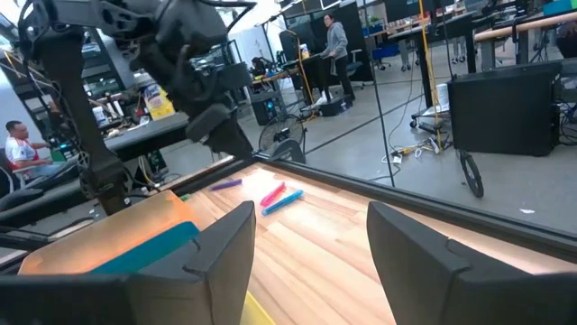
Question: What distance is the blue marker near x=297, y=194 from the robot's fingertips?
Answer: 443 millimetres.

